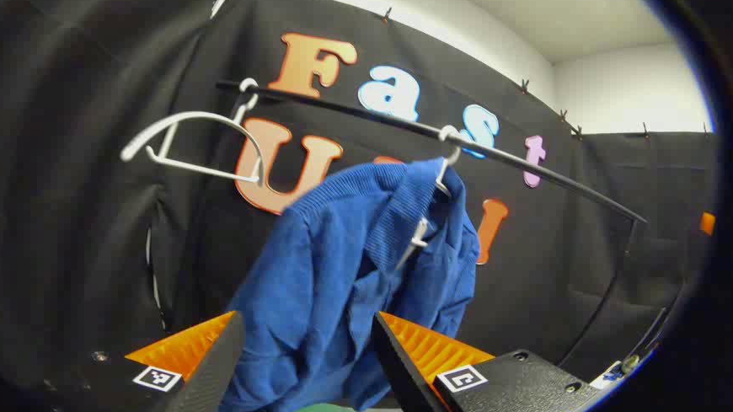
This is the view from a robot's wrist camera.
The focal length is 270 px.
Could you tell me how far apart pixel column 518, row 163 and the black rail near column 533, row 169 really are in centimeters? No need to be exact. -> 3
Find the depth of the blue garment near column 339, row 292. Give it in centimeters. No need to be exact. -> 24
What's the camera's distance to the black rail near column 533, row 169 in centimeters? No need to be exact. -> 36
What's the z-distance of pixel column 306, row 88 from the camera in centimeters? No need to be exact. -> 77
Report the depth value at pixel column 143, row 18. Give it in centimeters. No need to be exact. -> 31
